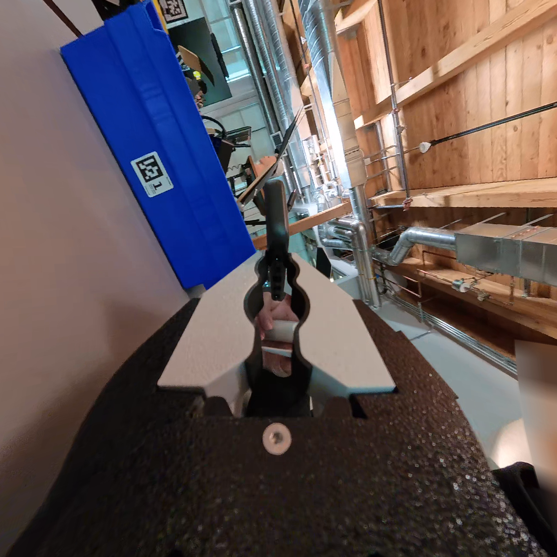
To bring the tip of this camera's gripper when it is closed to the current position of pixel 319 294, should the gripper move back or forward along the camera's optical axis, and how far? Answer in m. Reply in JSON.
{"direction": "back", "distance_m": 0.054}

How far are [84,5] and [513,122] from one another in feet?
10.333

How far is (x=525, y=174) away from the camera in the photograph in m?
2.176

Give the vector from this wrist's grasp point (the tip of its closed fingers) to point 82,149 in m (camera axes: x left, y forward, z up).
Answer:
(0.166, 0.046, 0.095)

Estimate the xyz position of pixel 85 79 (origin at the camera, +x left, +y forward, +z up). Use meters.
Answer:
(0.192, 0.233, 0.199)

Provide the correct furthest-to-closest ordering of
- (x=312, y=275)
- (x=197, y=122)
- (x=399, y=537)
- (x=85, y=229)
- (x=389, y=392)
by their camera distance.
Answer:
(x=197, y=122) → (x=85, y=229) → (x=312, y=275) → (x=389, y=392) → (x=399, y=537)

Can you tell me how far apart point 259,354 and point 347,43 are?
5.017 meters

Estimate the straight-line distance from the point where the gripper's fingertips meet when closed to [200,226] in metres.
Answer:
0.160

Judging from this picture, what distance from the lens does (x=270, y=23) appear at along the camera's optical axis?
4.595 meters

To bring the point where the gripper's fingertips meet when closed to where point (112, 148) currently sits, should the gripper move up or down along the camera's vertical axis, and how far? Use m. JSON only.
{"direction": "up", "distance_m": 0.124}

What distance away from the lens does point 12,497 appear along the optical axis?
0.075 m

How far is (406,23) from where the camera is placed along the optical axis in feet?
8.811

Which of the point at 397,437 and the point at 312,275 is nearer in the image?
the point at 397,437

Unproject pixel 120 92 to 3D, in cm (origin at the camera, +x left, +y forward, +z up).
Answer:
(16.1, 23.7, 18.9)

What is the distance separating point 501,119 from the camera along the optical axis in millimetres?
2167

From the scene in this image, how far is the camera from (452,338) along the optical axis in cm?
326.5

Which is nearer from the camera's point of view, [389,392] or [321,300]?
[389,392]

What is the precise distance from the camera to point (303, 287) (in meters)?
0.103

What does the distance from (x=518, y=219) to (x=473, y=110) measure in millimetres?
1199

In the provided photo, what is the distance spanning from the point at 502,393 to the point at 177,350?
3523 millimetres

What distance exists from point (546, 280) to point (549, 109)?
4.643 ft

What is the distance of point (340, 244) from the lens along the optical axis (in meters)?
4.963

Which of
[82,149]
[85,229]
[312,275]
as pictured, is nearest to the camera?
[312,275]

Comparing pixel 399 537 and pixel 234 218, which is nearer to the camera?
pixel 399 537

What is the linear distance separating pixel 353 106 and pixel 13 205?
15.751 ft

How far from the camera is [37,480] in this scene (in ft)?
0.270

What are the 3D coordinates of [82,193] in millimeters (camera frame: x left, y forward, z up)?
(145, 173, 63)
